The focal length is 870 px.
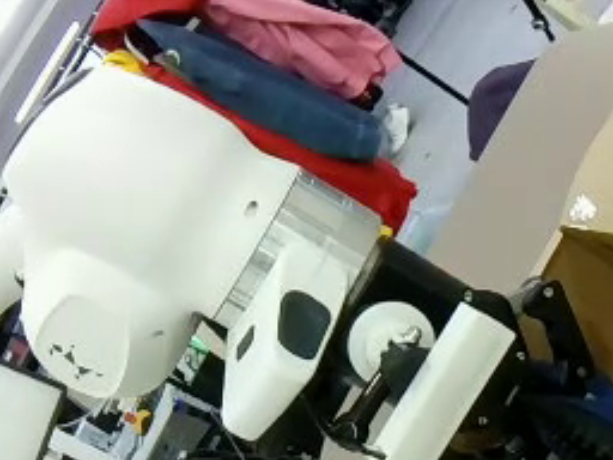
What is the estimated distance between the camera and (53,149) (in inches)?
15.49

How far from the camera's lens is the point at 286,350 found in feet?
1.202

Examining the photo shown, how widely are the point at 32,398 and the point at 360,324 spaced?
84.0 centimetres

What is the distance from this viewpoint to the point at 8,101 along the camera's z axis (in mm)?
5983

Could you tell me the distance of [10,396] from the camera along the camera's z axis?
109.4 centimetres

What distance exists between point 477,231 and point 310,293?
0.582 metres

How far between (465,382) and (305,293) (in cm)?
8.4

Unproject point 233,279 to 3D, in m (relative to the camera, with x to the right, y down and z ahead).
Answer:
(-0.034, 0.022, 0.396)

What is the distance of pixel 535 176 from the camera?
34.43 inches

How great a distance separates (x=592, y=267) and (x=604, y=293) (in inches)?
0.85

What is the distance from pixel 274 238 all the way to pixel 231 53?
1.624m

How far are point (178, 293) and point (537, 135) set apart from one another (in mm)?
623

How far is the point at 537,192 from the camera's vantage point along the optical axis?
844 millimetres

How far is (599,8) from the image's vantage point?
2.548 m

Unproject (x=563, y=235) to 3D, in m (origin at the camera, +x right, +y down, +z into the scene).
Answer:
(0.173, 0.002, 0.569)

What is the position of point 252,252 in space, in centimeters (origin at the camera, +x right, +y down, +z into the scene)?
(-2.5, 1.0, 39.3)

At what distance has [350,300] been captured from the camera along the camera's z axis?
38.9 centimetres

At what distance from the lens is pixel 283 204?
1.305 feet
